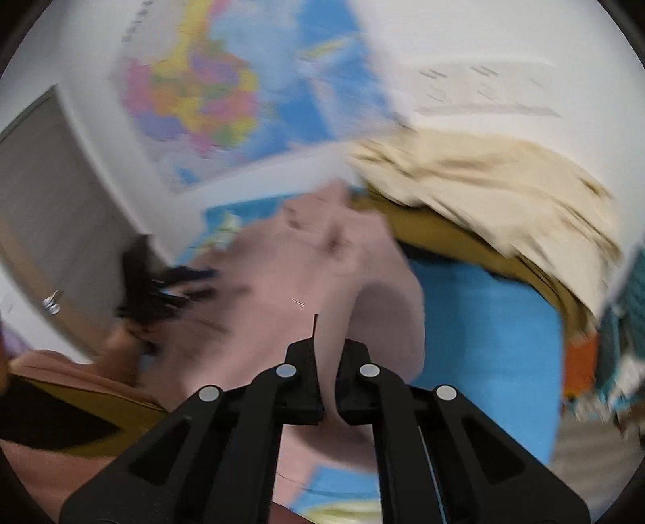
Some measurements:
Point x=359, y=384: less than 10 cm from camera? Answer: yes
What's the camera depth reading for point x=221, y=135 in cm? Answer: The depth is 55.5 cm.
Now find how far point x=226, y=410 is from point x=348, y=354. In cm, please. Answer: My estimate is 4.8 cm.
How far into the scene is point x=217, y=213, counting from the camera in cm? Answer: 78.9 cm, roughly.
What's the z-distance of point x=365, y=101 from the camera in cm? Answer: Roughly 37.7 cm.
How far away from the viewer does point x=226, y=410 sit in cm? Answer: Looks like 6.1 cm.
Does point x=348, y=354 lie beyond 20 cm of the camera? Answer: no
How far away from the viewer does point x=217, y=102 sit in cm? Answer: It's about 47.7 cm away.
